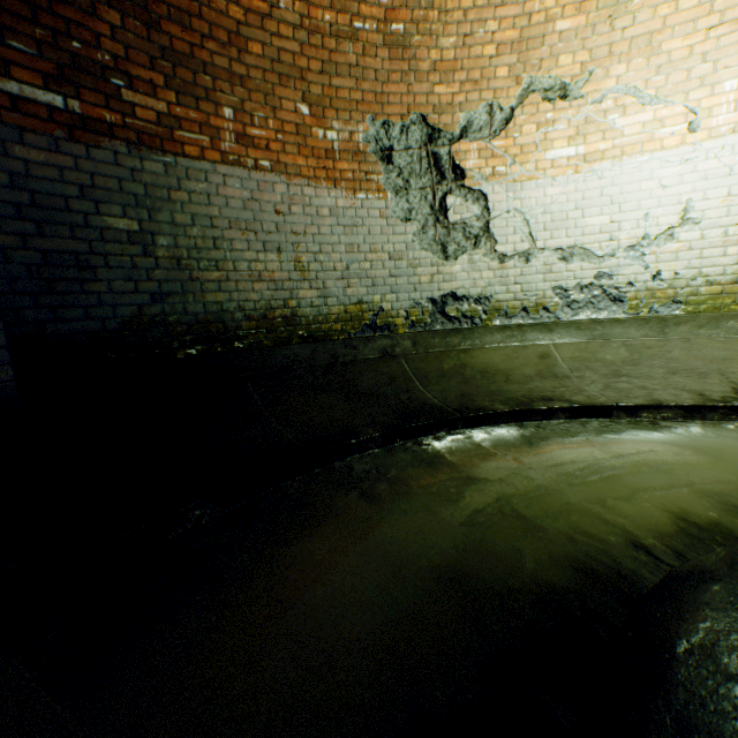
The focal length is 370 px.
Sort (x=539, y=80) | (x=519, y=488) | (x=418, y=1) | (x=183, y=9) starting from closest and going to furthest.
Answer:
(x=519, y=488)
(x=183, y=9)
(x=418, y=1)
(x=539, y=80)

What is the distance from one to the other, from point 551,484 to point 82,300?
10.7 feet

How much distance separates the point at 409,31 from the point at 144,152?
2.79 meters

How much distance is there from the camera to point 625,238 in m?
3.93

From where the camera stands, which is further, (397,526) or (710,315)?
(710,315)

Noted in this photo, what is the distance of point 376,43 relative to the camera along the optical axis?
11.8 feet

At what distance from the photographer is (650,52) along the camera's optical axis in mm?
3523

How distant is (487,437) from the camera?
2.72 metres

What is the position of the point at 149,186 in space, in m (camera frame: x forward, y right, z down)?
(2.90, -1.73, -1.44)

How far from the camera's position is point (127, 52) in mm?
2697

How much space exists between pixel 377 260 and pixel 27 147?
2.90m

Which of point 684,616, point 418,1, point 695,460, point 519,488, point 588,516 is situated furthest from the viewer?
point 418,1

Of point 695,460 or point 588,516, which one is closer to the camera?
point 588,516

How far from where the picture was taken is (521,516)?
5.54 feet

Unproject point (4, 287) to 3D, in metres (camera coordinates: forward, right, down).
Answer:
(2.29, -2.27, -0.50)

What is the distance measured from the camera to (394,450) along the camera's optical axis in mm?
2607

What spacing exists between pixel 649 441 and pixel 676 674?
79.1 inches

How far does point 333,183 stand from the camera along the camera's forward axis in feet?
12.6

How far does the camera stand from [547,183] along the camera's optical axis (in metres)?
4.04

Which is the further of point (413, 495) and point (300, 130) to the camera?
point (300, 130)

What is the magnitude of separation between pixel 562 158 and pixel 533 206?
0.54 m

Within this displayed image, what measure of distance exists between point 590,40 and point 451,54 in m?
1.34

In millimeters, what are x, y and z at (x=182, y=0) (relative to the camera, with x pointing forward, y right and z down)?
(2830, -1428, -2826)
